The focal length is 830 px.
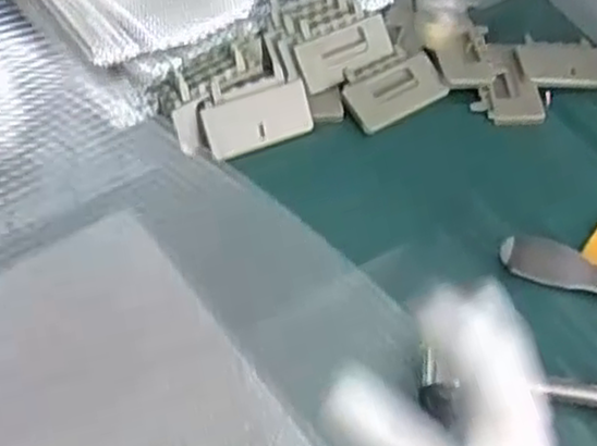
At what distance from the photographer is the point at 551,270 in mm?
575

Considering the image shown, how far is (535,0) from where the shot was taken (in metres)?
0.76

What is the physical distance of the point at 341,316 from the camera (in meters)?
0.59

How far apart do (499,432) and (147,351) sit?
0.736 ft

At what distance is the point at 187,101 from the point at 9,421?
0.905ft

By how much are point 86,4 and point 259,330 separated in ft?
0.89

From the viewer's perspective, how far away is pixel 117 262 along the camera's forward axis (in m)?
0.49

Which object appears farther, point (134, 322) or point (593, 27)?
point (593, 27)

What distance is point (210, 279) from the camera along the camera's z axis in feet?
1.92

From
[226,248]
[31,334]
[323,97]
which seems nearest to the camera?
[31,334]

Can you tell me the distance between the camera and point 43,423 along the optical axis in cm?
43.9

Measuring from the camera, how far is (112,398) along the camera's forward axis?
17.95 inches

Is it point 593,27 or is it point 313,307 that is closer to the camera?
point 313,307

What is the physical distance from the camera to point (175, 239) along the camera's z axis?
57.9 cm

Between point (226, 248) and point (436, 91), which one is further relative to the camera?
point (436, 91)

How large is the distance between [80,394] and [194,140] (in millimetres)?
236

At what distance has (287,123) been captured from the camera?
2.106 feet

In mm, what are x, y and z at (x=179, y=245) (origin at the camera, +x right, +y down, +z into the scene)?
(-84, 16, 580)

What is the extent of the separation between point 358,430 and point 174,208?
1.030 ft

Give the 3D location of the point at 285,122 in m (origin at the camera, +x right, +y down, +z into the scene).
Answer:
(-0.010, -0.078, 0.641)

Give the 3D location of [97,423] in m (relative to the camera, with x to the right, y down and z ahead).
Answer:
(-0.110, 0.110, 0.449)

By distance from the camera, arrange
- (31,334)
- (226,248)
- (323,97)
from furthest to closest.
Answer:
(323,97), (226,248), (31,334)
